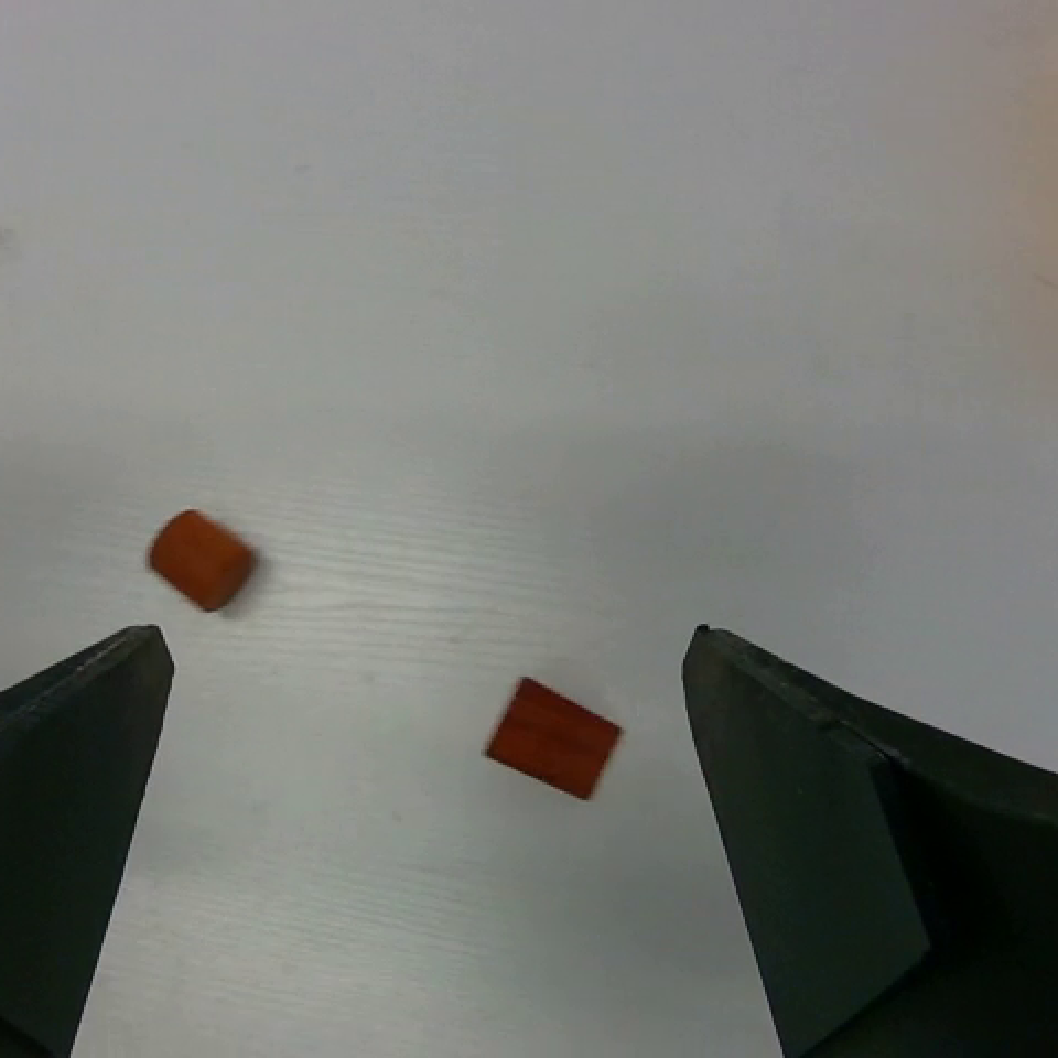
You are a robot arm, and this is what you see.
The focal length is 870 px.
Suppose the picture is reflected across a vertical line. Would the round block at x=199, y=556 then sit to the left or right of the flat block at x=556, y=737? right
If the round block at x=199, y=556 is struck on the side facing toward the flat block at x=556, y=737, which way does it get knocked from the camera's view, left or right? left
